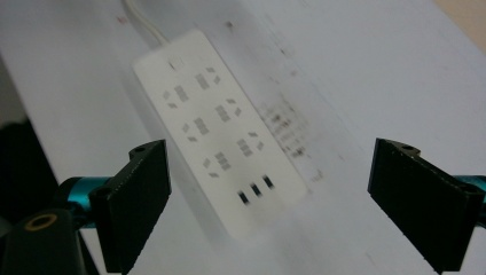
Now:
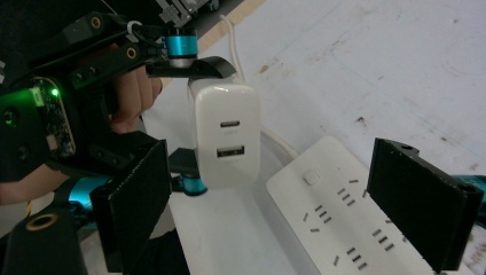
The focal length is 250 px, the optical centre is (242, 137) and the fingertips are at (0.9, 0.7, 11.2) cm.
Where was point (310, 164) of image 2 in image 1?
[176, 52]
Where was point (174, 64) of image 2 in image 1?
out of view
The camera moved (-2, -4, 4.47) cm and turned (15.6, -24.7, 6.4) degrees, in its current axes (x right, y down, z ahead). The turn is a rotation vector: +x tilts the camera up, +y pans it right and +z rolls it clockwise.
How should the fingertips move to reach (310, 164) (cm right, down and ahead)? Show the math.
Same point in image 1: (176, 52)
Lens distortion: small
With the camera's turn undone = (176, 52) rotated by (-15.6, 24.7, -6.4) degrees = (282, 126)
Disparity in y = 126 - 164 = -38 px
Pixels from centre = 126 - 137 = -11 px
Depth = (focal length × move down - pixels from centre × move ahead) / disparity = (250 × (-4) - (-11) × 4.47) / (-38) = (-1000 - (-49.17)) / (-38) = -950.83 / (-38) = 25.0 cm
Right of the camera = (x - centre x) × depth / focal length = (310 - 242) × 25.0 / 250 = 6.8 cm
Down from the camera = (y - centre y) × depth / focal length = (164 - 137) × 25.0 / 250 = 2.7 cm
From the fingertips = (right, down, depth) - fingertips = (6.8, 2.7, 25.0) - (0.9, 0.7, 11.2) = (5.9, 2.0, 13.8) cm
Would the fingertips close on that exact spot? no
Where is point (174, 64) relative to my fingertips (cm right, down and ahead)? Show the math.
Same point in image 1: out of view, so can't triangulate
Depth by eye ≈ 12.0 cm
Right of the camera = (x - centre x) × depth / focal length = (174 - 242) × 12.0 / 250 = -3.3 cm
Down from the camera = (y - centre y) × depth / focal length = (64 - 137) × 12.0 / 250 = -3.5 cm
From the fingertips = (right, down, depth) - fingertips = (-3.3, -3.5, 12.0) - (0.9, 0.7, 11.2) = (-4.2, -4.2, 0.8) cm
Would the fingertips close on that exact spot? no
